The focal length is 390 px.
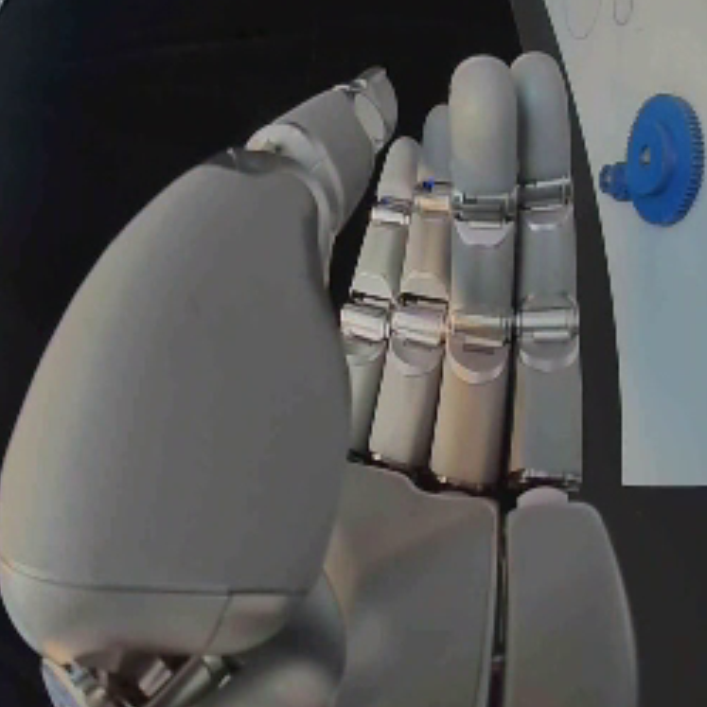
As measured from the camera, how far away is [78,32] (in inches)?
30.00

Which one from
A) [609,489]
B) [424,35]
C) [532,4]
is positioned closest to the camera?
[609,489]

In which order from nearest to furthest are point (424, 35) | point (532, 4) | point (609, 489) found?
point (609, 489)
point (532, 4)
point (424, 35)

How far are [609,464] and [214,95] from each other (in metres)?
0.852

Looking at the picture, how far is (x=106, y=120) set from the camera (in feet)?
2.414

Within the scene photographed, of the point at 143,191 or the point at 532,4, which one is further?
the point at 143,191

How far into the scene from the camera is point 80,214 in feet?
2.376

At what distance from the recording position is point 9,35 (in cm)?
78.7

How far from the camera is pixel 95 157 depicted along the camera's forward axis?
73.1 centimetres

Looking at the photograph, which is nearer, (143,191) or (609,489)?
(609,489)

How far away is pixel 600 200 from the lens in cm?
25.7

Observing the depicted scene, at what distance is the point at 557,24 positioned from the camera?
27.9 centimetres

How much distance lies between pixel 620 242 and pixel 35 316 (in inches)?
41.55

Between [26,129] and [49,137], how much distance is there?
0.123 metres

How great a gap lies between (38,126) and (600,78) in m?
1.230

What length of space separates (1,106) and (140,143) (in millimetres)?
651

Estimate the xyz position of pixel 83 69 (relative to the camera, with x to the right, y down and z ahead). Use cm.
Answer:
(-73.7, -59.5, 75.1)

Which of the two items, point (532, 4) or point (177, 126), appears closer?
point (532, 4)

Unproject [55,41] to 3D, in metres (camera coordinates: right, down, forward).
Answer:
(-0.911, -0.727, 0.766)

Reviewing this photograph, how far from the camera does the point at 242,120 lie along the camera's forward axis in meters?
0.711

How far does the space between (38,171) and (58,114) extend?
0.142m

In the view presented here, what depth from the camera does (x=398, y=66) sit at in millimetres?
691

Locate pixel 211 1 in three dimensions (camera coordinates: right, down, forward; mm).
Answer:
(-340, -689, 731)
